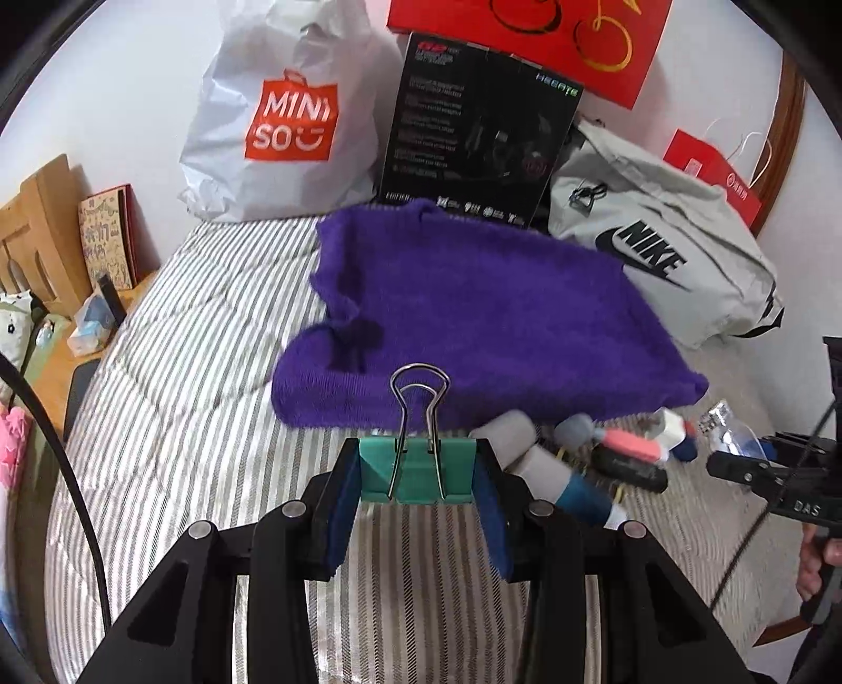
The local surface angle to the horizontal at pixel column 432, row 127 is 89 deg.
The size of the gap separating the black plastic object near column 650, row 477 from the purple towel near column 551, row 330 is 22 mm.
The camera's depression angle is 46 deg.
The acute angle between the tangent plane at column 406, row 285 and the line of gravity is 88 deg.
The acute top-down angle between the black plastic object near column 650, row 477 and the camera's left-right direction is 21 deg.
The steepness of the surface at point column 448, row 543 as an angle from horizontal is 0 deg.
